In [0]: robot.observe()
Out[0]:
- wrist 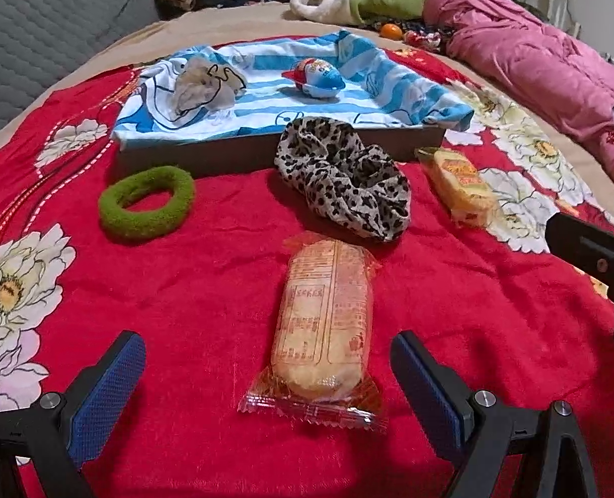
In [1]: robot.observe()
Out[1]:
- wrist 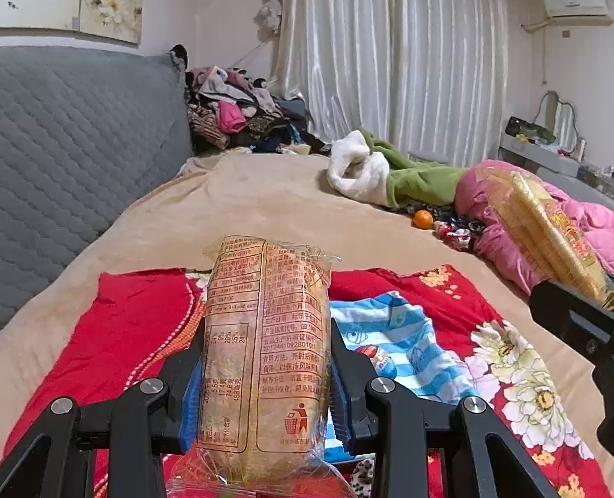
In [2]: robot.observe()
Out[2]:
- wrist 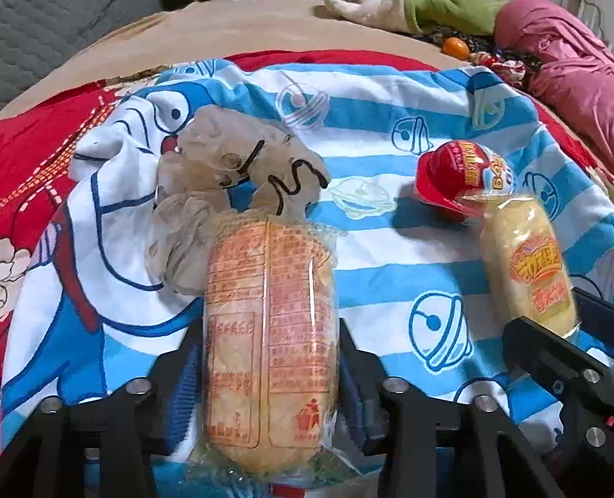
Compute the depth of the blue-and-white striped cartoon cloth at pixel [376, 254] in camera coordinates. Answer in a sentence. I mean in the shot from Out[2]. Relative to the camera, the blue-and-white striped cartoon cloth at pixel [376, 254] sits at a depth of 155 mm.
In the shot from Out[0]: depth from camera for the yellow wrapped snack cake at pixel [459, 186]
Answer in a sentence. The yellow wrapped snack cake at pixel [459, 186] has a depth from the camera of 215 mm.
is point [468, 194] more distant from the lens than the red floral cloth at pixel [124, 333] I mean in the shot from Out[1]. Yes
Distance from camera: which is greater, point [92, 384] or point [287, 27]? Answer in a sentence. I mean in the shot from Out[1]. Comparing point [92, 384] with point [287, 27], the object at greater depth is point [287, 27].
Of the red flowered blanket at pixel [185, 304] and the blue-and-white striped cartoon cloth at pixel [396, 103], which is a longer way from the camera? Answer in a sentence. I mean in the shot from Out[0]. Depth comparison of the red flowered blanket at pixel [185, 304] and the blue-and-white striped cartoon cloth at pixel [396, 103]: the farther is the blue-and-white striped cartoon cloth.
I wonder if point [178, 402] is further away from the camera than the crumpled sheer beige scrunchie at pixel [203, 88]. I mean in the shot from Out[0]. No
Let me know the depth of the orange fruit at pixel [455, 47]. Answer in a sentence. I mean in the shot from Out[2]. The camera is separated from the orange fruit at pixel [455, 47] by 555 mm.
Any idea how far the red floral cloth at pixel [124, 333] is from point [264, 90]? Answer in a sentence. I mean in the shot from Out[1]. The direct distance between the red floral cloth at pixel [124, 333] and point [264, 90] works out to 2005 mm.
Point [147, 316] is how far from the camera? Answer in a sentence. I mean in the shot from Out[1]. The estimated depth of point [147, 316] from the camera is 473 mm.
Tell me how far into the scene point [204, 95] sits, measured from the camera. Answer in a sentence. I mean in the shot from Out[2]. The z-distance from the camera to point [204, 95] is 173 mm.
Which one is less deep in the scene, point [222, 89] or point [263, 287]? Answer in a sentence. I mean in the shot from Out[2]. Of point [222, 89] and point [263, 287], nearest the camera position is point [263, 287].
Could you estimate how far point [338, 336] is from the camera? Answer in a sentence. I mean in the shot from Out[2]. Looking through the camera, point [338, 336] is about 97 mm away.
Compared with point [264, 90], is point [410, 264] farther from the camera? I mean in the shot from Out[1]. No
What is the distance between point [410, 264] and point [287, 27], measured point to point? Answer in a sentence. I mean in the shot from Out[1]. Point [410, 264] and point [287, 27] are 2303 mm apart.
